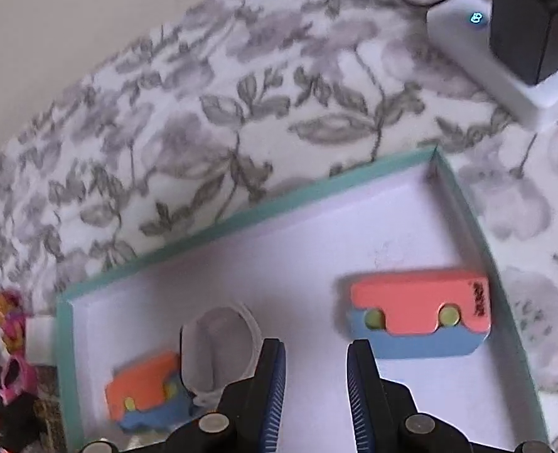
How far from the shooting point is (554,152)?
0.20 metres

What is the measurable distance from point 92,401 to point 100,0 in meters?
0.44

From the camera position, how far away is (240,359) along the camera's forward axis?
0.23m

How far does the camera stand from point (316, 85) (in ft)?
0.93

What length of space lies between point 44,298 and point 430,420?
369 mm

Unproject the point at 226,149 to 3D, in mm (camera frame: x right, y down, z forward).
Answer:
(-40, -59, 291)

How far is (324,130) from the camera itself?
0.869 feet

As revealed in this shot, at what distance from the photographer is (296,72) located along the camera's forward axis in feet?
0.97

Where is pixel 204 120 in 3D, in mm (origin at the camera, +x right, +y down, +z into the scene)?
(-63, -89, 314)

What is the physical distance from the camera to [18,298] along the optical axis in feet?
1.12

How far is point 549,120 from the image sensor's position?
19.5 centimetres

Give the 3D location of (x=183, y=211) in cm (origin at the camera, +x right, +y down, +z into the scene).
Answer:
(-7.2, -1.2, 28.8)

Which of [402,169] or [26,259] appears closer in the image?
[402,169]

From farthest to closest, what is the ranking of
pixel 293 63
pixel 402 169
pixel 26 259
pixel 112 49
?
pixel 112 49 → pixel 26 259 → pixel 293 63 → pixel 402 169

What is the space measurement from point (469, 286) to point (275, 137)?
172 mm

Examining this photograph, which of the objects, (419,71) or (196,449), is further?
(419,71)

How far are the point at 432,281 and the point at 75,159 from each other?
14.89 inches

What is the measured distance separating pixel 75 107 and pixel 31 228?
0.16m

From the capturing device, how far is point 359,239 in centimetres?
22.3

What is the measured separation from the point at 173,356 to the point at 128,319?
71mm

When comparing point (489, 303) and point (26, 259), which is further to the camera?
point (26, 259)

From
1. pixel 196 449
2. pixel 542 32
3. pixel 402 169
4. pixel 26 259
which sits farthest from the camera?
pixel 26 259

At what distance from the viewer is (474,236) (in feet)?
0.59
